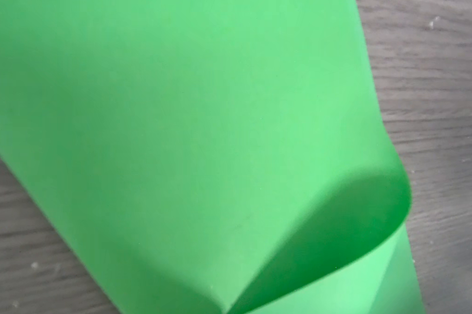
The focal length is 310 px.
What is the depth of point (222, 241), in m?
0.089
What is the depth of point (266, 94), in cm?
8.3
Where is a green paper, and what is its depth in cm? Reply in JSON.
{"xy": [145, 46], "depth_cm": 7.0}
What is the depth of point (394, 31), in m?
0.096
